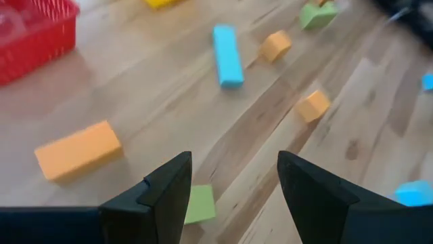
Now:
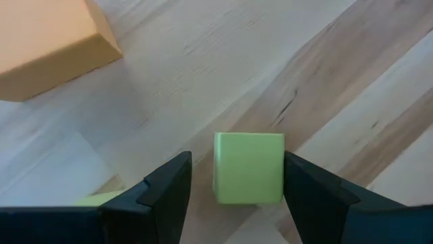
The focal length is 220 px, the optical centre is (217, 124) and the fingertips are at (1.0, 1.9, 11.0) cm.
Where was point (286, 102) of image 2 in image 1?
[214, 168]
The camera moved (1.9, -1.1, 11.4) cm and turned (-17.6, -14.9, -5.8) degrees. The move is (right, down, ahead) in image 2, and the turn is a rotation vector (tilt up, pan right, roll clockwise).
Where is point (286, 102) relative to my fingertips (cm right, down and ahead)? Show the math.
Same point in image 1: (214, 168)
Lens distortion: small
Corrected for the turn = (214, 168) rotated by (17.6, 14.9, 5.8) degrees = (271, 102)
Parallax in x = 271 − 286 = -15 px
Pixels from centre = 271 − 217 = 54 px
Depth = (focal length × move right − pixels from centre × move ahead) / parallax = (220 × 1.9 − 54 × 11.4) / (-15) = (418 − 615.6) / (-15) = -197.6 / (-15) = 13.2 cm
Right of the camera = (x − centre x) × depth / focal length = (286 − 217) × 13.2 / 220 = 4.1 cm
Down from the camera = (y − centre y) × depth / focal length = (102 − 124) × 13.2 / 220 = -1.3 cm
Offset = (right, down, depth) − fingertips = (4.1, -1.3, 13.2) − (1.0, 1.9, 11.0) = (3.1, -3.2, 2.2) cm
Between the fingers? no
